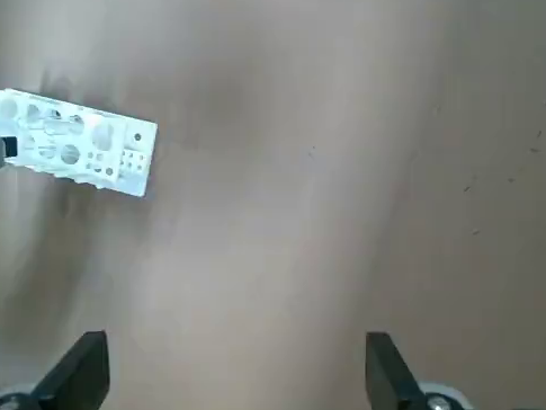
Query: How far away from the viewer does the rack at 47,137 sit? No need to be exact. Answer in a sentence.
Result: The estimated depth of the rack at 47,137 from the camera is 0.51 m.
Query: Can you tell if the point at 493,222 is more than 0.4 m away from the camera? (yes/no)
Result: Yes.
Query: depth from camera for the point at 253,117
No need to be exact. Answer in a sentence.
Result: The point at 253,117 sits 0.55 m from the camera.
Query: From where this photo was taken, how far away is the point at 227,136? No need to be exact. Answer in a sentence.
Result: The depth of the point at 227,136 is 0.55 m.
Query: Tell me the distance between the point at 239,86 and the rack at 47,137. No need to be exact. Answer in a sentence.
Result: In the real scene, the point at 239,86 and the rack at 47,137 are separated by 0.24 m, point to point.
